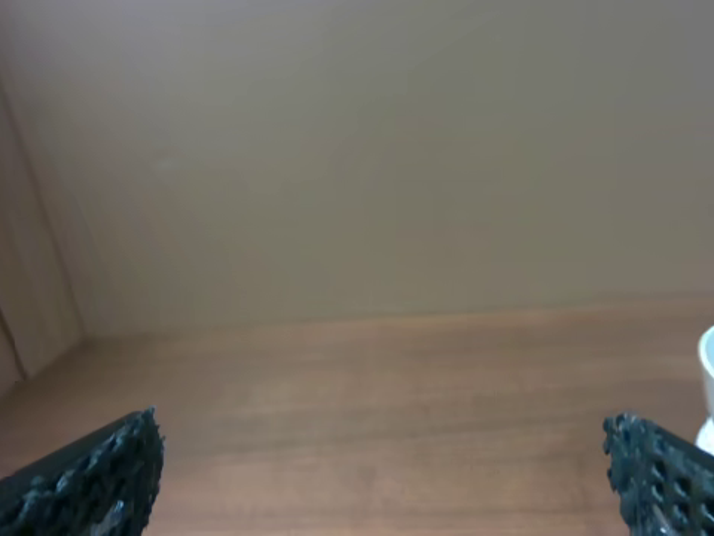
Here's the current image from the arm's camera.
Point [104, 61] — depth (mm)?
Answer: roughly 604 mm
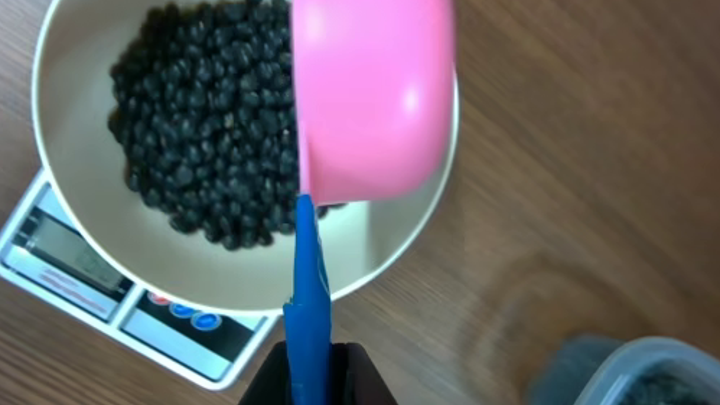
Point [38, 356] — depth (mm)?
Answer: roughly 262 mm
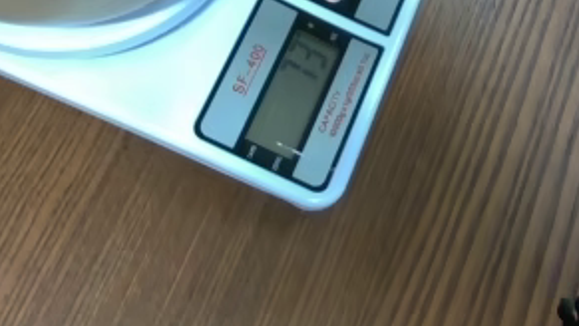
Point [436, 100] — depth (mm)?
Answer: roughly 278 mm
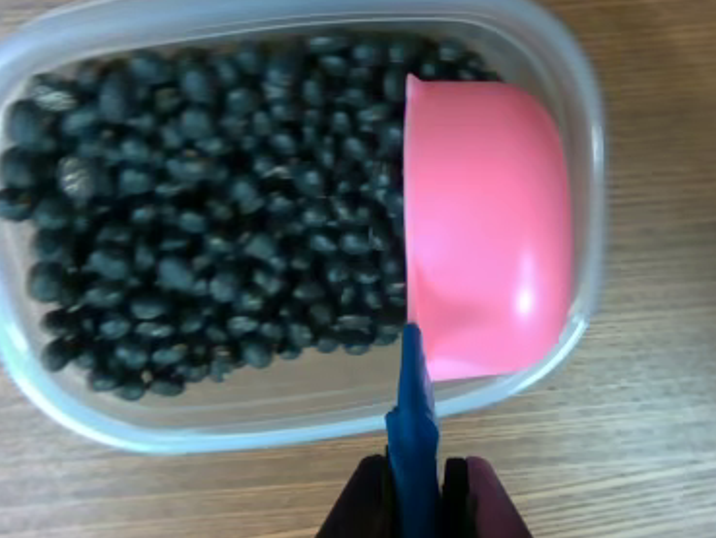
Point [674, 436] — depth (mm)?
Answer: roughly 279 mm
